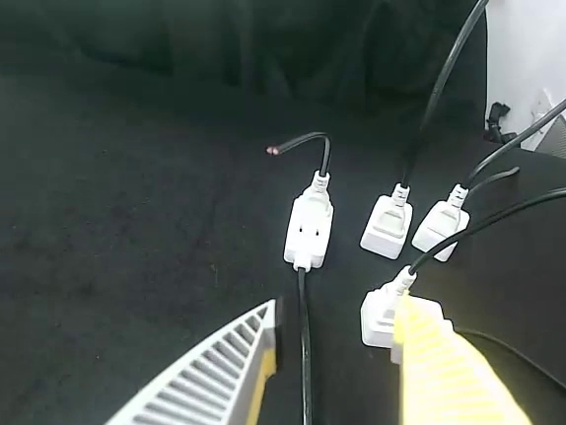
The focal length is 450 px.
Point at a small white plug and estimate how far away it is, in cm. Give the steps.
Pixel: (387, 231)
Opposite edges: (377, 254), (403, 188)
Apparent size = sqrt((403 - 377)**2 + (254 - 188)**2) = 71 px
Physical size ~ 5.1 cm
Distance = focal length * physical size / apparent size = 450 * 5.1 / 71 = 32.3 cm
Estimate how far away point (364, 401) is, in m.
0.246
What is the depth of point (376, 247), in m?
0.318
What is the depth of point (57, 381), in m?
0.226
